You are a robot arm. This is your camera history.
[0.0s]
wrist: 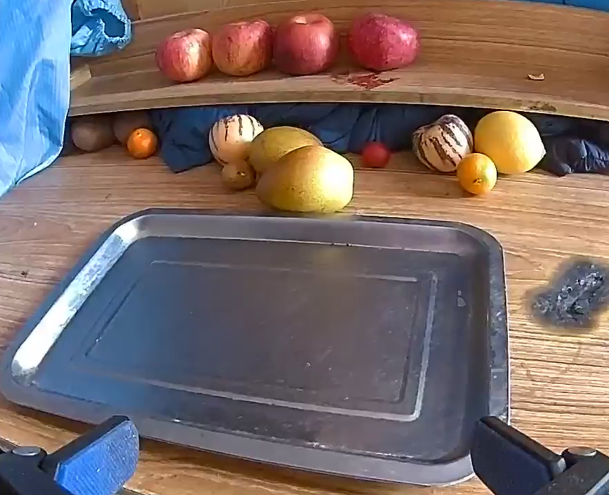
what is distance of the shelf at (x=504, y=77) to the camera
about 17.3 inches
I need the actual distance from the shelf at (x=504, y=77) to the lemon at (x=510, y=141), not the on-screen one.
about 3.5 inches
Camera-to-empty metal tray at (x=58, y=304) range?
about 13.0 inches
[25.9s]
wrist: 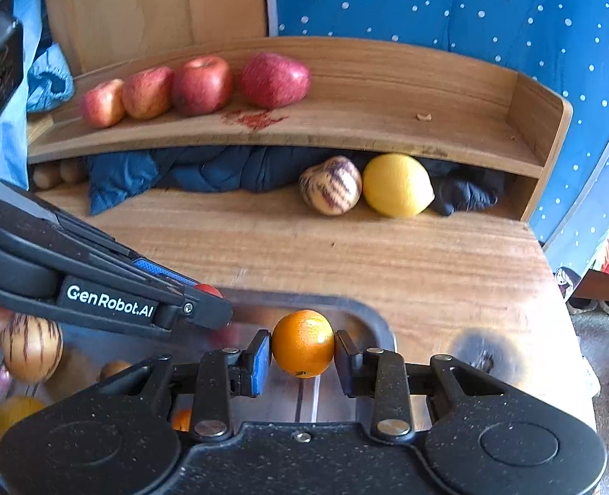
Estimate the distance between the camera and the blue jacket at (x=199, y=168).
about 11.6 inches
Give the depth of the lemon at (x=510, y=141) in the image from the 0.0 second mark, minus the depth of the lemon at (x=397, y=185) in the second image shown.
6.1 inches
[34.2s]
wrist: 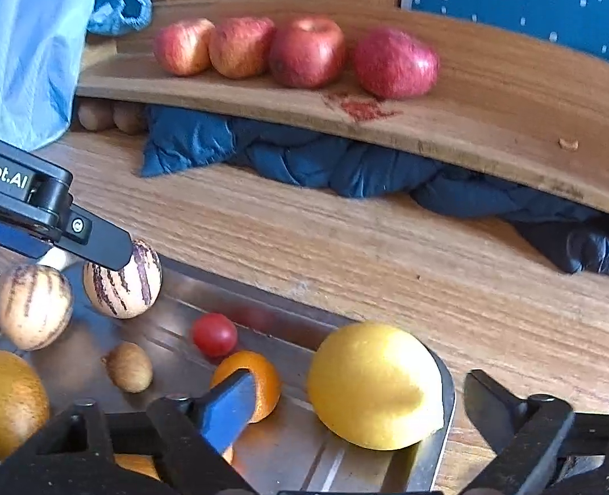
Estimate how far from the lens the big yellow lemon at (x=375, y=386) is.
about 6.3 inches
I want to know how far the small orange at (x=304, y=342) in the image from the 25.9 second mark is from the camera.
about 5.1 inches
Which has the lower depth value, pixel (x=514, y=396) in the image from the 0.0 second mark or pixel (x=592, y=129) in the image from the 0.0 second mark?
pixel (x=514, y=396) in the image from the 0.0 second mark
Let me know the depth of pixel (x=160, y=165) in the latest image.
about 14.7 inches
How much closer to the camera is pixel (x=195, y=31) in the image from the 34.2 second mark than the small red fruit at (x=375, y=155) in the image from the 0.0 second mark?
3.6 inches
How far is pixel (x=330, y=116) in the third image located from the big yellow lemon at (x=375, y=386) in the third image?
about 8.2 inches
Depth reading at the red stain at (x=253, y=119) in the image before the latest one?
about 10.7 inches
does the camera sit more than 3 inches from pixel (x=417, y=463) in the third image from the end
yep
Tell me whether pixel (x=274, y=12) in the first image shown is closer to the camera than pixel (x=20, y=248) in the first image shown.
nope
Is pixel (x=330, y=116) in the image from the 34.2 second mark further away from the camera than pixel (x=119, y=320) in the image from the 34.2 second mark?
yep
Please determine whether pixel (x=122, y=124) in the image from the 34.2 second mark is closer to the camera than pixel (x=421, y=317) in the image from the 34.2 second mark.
nope
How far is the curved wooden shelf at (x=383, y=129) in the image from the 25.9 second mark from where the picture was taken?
about 10.0 inches
